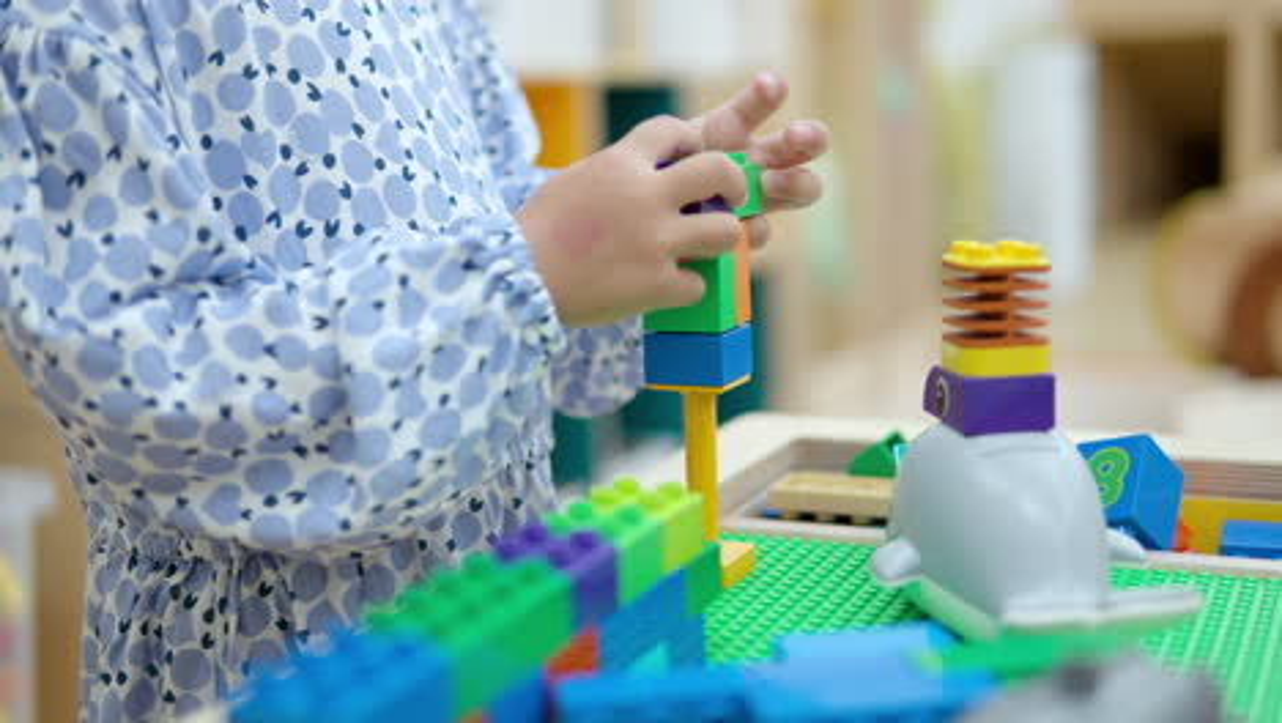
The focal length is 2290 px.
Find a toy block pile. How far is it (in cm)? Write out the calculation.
Position in the image: (993, 343)
Opposite edges: (993, 434), (998, 242)
Size in the image = √((998 − 993)² + (434 − 242)²) = 192 px
Actual size ≈ 6.6 cm
Depth = focal length × actual size / size in the image = 2290 × 6.6 / 192 = 78.7 cm
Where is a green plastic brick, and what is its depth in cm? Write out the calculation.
Position in the image: (1025, 653)
Opposite edges: (921, 661), (1135, 642)
Size in the image = √((1135 − 921)² + (661 − 642)²) = 215 px
Actual size ≈ 6.2 cm
Depth = focal length × actual size / size in the image = 2290 × 6.2 / 215 = 66.0 cm
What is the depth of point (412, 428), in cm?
77.4
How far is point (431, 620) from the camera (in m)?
0.633
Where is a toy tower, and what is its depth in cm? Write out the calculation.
Position in the image: (710, 357)
Opposite edges: (727, 581), (732, 154)
Size in the image = √((732 − 727)² + (581 − 154)²) = 427 px
Actual size ≈ 15.7 cm
Depth = focal length × actual size / size in the image = 2290 × 15.7 / 427 = 84.2 cm
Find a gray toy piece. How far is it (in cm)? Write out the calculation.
Position in the image: (1012, 540)
Opposite edges: (897, 488), (1190, 614)
Size in the image = √((1190 − 897)² + (614 − 488)²) = 319 px
Actual size ≈ 10.7 cm
Depth = focal length × actual size / size in the image = 2290 × 10.7 / 319 = 76.8 cm
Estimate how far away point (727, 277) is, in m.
0.840
